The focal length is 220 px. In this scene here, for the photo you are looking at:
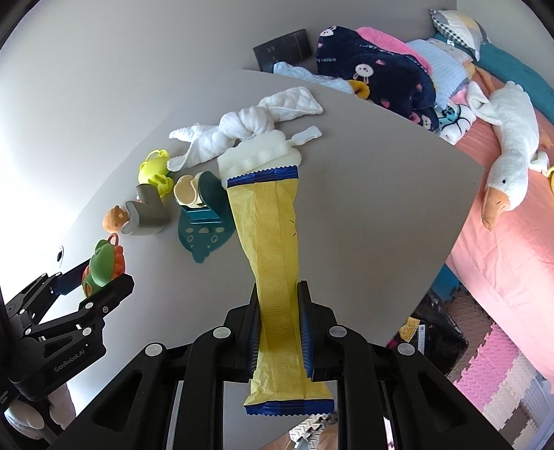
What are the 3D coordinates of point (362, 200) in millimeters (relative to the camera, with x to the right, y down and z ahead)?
(80, -23, 199)

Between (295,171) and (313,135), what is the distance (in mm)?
107

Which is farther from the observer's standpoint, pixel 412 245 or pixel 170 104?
pixel 170 104

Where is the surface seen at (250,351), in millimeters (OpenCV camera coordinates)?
(-10, 45, 71)

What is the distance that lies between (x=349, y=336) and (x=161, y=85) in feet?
1.552

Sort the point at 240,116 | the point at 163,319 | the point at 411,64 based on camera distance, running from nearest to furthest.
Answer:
the point at 163,319 < the point at 240,116 < the point at 411,64

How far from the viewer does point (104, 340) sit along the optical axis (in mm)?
193

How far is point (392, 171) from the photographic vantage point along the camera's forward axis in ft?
0.673

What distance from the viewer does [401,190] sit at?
0.636 ft

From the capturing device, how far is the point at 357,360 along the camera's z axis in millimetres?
58

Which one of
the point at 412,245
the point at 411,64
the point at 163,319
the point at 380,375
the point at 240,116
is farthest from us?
the point at 411,64

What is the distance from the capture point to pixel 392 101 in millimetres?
355

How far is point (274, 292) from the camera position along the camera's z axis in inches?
4.19

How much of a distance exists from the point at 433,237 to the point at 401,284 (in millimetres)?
56

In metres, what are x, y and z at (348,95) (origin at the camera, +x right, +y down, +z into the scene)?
(0.104, -0.191, 0.277)

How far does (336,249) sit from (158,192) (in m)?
0.217

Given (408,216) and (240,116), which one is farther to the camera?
(240,116)

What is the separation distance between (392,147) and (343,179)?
7.8cm

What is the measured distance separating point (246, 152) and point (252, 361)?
19.0 centimetres

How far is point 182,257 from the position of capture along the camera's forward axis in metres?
0.219

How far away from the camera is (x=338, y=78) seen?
1.444 feet

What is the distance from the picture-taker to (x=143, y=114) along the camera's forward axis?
339 mm

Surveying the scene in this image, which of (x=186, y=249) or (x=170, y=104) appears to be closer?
(x=186, y=249)
